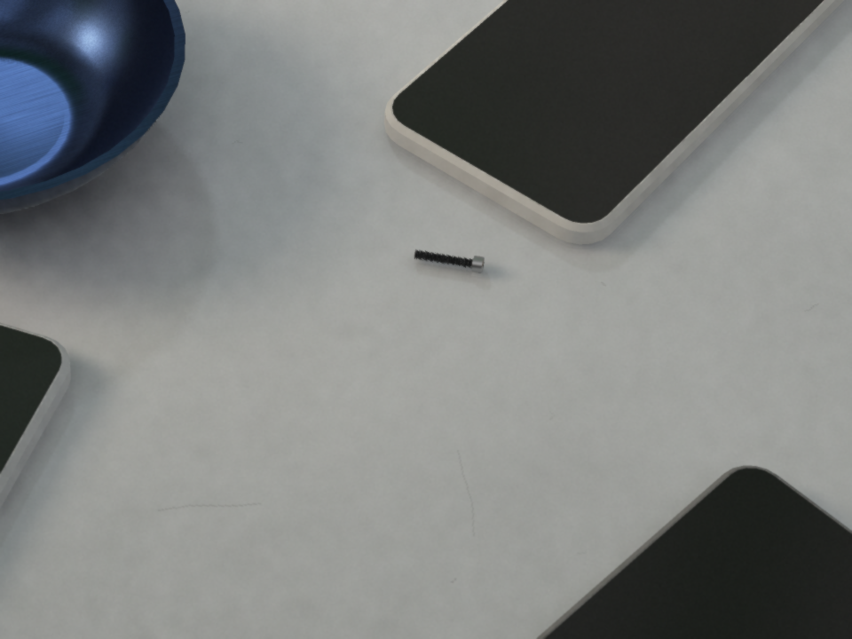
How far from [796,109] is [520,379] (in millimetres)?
137

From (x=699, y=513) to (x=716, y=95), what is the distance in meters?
0.15

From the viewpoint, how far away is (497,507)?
22.88 inches

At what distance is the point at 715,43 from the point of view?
0.69 metres

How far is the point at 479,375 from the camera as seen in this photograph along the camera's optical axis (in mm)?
609

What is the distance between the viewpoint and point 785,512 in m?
0.57

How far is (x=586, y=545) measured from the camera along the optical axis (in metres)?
0.57

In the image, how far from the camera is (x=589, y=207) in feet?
2.10

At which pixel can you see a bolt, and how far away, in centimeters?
(452, 260), 63.1 centimeters

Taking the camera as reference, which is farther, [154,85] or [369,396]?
[154,85]

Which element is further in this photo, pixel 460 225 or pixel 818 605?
pixel 460 225

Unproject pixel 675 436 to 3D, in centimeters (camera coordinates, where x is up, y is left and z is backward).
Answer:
(-3.0, -6.5, -59.9)

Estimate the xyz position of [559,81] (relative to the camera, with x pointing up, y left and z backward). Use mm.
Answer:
(70, -39, -673)

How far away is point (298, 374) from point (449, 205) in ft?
0.25

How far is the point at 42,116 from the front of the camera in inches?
25.81

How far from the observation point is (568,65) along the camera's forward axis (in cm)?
67.7

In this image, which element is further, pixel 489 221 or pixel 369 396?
pixel 489 221
